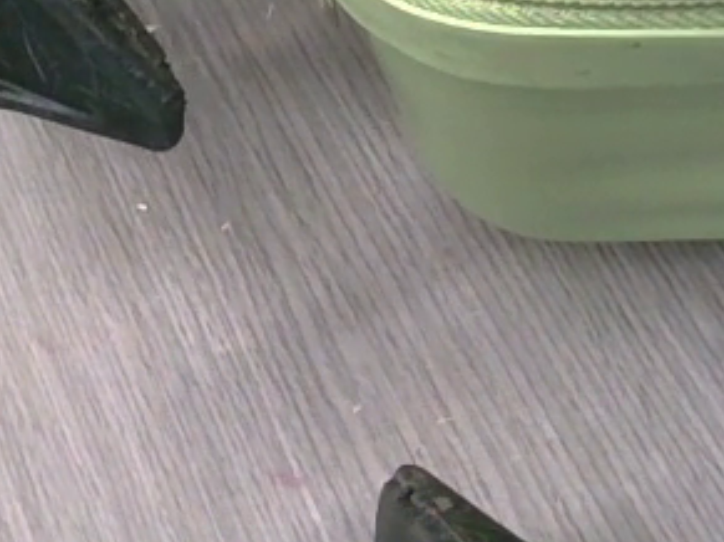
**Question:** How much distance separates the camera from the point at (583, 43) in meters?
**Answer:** 0.132

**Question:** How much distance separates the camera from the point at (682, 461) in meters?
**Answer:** 0.231

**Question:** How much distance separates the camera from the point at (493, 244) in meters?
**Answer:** 0.252

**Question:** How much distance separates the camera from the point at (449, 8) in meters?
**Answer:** 0.132

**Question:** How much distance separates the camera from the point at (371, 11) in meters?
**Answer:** 0.140

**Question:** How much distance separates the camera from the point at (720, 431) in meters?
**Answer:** 0.231

